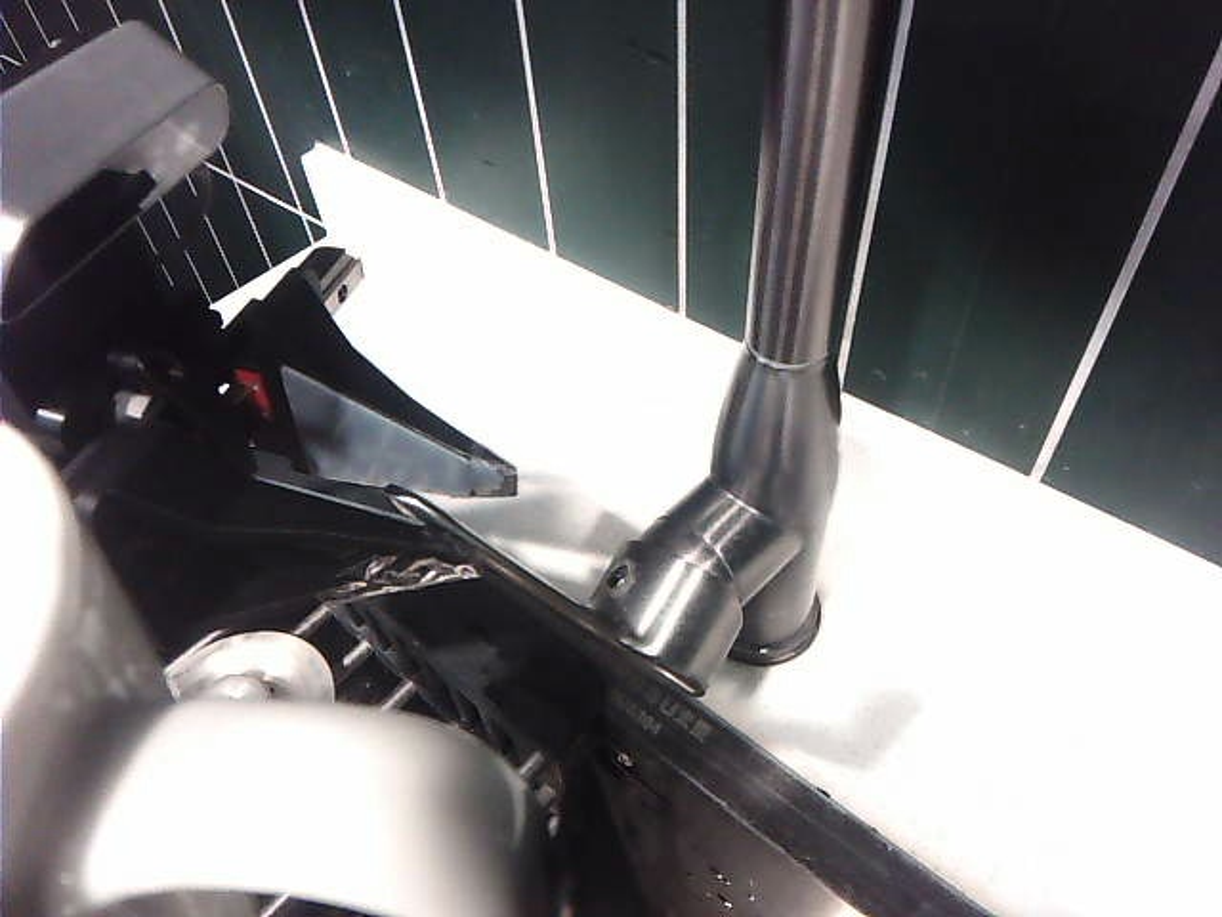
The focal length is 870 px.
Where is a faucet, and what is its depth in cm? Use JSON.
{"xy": [715, 583], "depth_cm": 25.9}
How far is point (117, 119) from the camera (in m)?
0.178
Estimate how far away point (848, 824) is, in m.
0.285
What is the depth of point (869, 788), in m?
0.299
